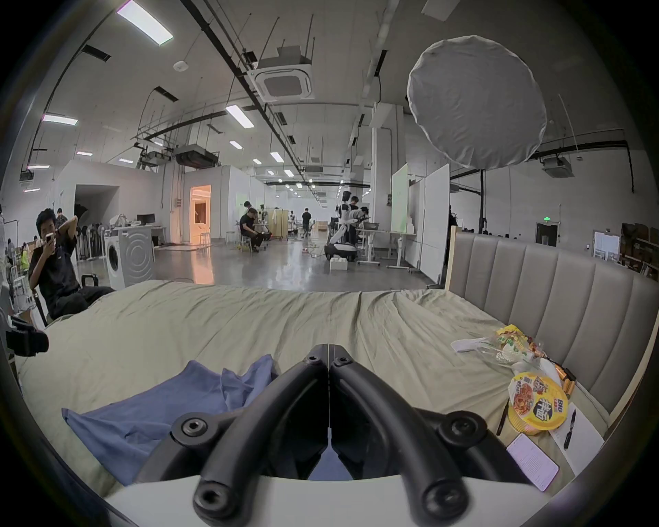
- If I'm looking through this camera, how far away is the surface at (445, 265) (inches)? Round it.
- 95 in.
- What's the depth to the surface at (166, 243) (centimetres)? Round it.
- 554 cm.
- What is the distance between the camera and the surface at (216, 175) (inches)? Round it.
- 237 in.
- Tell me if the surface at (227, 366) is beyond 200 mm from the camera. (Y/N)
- Y.
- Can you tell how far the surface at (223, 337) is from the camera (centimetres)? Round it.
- 52 cm.
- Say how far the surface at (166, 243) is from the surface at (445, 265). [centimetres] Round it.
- 830 cm.
